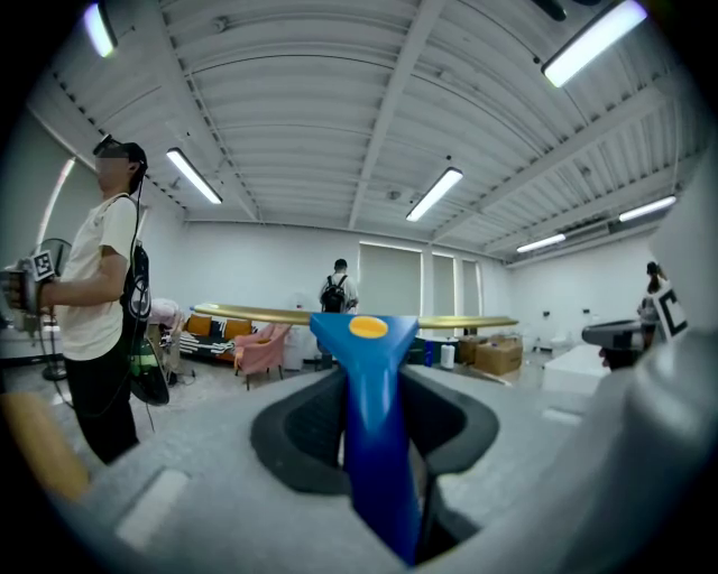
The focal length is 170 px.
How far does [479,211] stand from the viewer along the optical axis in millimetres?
2187

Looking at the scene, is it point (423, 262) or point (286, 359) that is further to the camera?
point (423, 262)

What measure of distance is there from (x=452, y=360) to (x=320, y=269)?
2708mm

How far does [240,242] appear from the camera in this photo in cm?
280.8

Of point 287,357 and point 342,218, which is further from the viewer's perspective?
point 342,218

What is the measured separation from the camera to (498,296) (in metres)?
4.01

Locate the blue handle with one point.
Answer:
[374,436]

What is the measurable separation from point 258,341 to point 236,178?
2245 millimetres

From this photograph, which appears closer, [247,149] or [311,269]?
[247,149]

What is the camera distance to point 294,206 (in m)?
2.69

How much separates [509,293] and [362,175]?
5.17m

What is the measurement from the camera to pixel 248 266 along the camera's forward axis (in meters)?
2.80

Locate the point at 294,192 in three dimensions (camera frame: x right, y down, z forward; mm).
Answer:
(-1083, -1426, 2286)

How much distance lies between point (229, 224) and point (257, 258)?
3.334 feet

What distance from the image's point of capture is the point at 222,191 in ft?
6.69

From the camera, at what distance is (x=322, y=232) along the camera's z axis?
3.23 m

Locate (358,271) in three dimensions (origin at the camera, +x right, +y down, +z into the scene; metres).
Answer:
(-0.139, -0.269, 3.325)

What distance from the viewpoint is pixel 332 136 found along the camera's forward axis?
1364mm

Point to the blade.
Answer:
[247,315]
